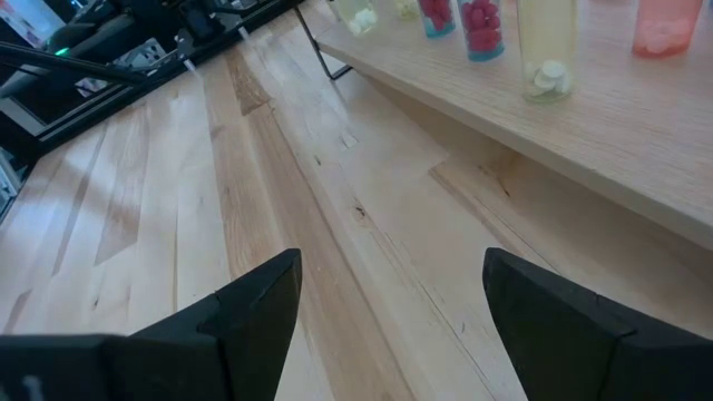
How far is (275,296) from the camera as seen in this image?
0.270 feet

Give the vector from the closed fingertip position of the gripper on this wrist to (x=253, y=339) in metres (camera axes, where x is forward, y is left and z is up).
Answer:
(-0.038, 0.032, -0.009)

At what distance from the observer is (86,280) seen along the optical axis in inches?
12.67

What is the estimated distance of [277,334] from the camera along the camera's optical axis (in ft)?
0.279

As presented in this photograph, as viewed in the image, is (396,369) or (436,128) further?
(436,128)

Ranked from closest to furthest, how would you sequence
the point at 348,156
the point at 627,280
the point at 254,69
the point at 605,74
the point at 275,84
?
the point at 627,280
the point at 605,74
the point at 348,156
the point at 275,84
the point at 254,69

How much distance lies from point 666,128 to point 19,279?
536 millimetres

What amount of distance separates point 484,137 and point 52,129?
73.9 centimetres

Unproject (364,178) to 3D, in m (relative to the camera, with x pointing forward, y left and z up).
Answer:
(0.269, -0.004, 0.017)

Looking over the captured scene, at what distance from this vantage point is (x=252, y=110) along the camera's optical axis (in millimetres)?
423

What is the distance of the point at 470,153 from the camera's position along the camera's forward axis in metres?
0.245

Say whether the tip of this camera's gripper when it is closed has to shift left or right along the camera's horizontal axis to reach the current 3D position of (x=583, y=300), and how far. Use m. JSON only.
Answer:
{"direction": "right", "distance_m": 0.034}

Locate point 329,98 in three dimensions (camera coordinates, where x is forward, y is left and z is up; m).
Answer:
(0.373, 0.031, 0.107)

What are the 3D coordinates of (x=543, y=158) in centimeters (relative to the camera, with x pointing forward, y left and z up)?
(16.7, -8.5, 2.0)

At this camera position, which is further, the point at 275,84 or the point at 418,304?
the point at 275,84

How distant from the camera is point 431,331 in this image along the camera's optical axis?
0.177m

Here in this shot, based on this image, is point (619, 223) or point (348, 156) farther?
point (348, 156)

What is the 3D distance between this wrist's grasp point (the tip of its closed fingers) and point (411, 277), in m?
0.096

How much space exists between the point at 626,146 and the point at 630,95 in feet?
0.111

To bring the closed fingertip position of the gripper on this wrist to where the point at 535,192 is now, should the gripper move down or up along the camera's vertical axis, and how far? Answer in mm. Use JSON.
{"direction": "up", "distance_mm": 24}

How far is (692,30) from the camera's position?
162 millimetres

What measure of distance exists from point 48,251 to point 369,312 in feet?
1.280

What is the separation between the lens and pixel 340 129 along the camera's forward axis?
32.7cm

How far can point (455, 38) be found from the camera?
0.861ft

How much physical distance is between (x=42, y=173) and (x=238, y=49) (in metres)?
0.366

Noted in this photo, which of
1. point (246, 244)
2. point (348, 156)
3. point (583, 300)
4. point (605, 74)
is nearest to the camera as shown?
point (583, 300)

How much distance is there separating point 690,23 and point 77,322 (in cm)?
43.2
